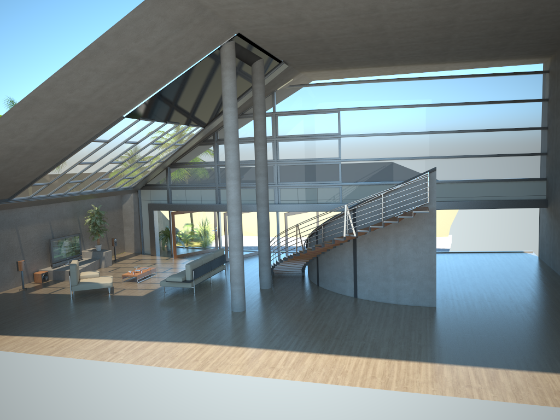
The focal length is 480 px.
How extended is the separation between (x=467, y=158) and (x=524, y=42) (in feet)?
14.8

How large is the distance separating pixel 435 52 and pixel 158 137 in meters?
9.29

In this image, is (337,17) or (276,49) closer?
(337,17)

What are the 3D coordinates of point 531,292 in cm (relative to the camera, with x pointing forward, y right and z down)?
(1369, 711, 232)

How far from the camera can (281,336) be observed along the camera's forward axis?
1090cm

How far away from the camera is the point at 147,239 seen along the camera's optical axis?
70.4 feet

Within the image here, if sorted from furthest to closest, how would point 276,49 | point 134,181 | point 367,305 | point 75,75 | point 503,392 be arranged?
point 134,181, point 276,49, point 367,305, point 75,75, point 503,392

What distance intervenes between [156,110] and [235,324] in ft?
21.2

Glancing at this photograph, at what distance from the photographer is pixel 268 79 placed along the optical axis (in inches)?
638

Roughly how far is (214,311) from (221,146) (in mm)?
8299

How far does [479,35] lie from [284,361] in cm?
1000

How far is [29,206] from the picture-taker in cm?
1566

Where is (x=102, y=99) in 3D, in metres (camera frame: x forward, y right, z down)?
(11.53, -4.22, -2.63)

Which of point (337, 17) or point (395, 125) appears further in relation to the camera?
point (395, 125)

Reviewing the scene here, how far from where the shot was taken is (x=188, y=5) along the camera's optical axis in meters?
9.64

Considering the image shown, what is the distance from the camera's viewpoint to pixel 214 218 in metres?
21.5

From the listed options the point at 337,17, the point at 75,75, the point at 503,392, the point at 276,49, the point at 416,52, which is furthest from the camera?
the point at 416,52

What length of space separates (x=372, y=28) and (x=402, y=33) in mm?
1084

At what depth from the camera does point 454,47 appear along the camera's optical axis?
14541mm

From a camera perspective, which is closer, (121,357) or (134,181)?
(121,357)

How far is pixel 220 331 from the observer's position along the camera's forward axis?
1135cm

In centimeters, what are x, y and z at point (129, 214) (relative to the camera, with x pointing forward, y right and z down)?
(2179, -675, 18)

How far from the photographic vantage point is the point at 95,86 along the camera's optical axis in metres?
10.8
